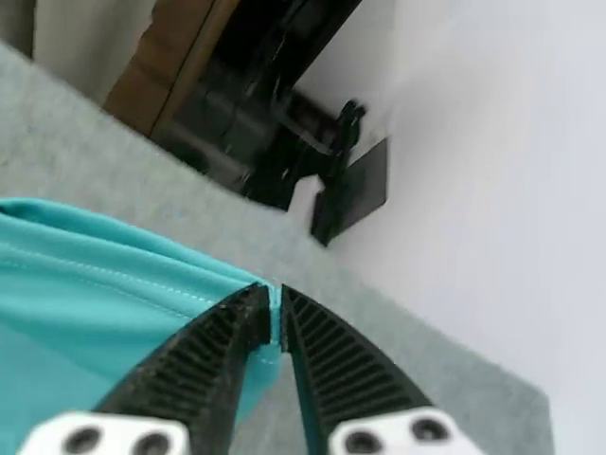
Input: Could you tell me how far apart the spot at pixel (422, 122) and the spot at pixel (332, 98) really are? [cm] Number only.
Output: 42.6
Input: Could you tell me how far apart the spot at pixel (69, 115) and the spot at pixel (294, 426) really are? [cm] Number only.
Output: 30.1
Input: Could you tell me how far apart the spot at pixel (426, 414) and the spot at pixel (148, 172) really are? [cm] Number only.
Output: 32.7
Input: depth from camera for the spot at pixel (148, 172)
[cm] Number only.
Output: 35.9
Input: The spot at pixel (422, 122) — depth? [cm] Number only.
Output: 85.0
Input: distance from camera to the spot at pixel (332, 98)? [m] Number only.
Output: 1.219
